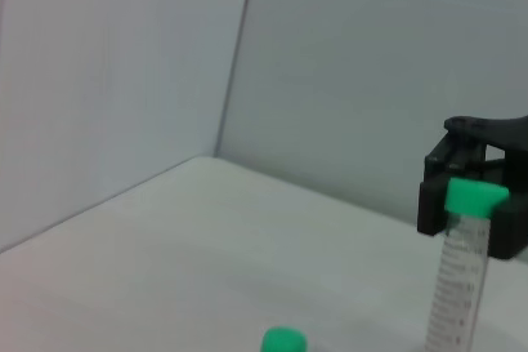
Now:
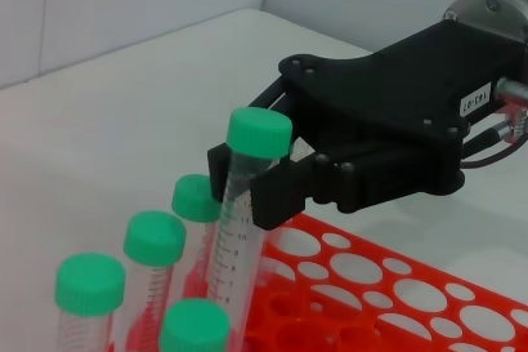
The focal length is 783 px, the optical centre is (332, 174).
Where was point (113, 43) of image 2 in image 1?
[62, 214]
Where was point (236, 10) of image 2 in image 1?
[192, 159]
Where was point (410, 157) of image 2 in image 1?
moved
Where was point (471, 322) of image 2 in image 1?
out of view
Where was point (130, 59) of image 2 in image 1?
[80, 231]
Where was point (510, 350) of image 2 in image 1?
out of view
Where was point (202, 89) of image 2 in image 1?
[160, 261]
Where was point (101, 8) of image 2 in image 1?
[48, 182]
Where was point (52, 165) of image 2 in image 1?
out of view
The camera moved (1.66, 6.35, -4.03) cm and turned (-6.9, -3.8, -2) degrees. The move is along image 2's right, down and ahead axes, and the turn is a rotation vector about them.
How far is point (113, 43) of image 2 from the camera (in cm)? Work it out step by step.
Match in image 1: (62, 214)
Lens distortion: small
Without the rotation = (62, 214) rotated by (6.9, 3.8, 2) degrees = (119, 111)
Disparity in y = 111 − 43 = 68 px
Pixels from centre = 111 − 174 = -63 px
Depth = (focal length × move down − pixels from centre × move ahead) / disparity = (783 × 6.35 − (-63) × (-4.03)) / 68 = (4972.05 − 253.89) / 68 = 4718.16 / 68 = 69.4 cm
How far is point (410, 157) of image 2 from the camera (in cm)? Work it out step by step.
Match in image 1: it moved, so can't triangulate
Estimated depth ≈ 28.1 cm
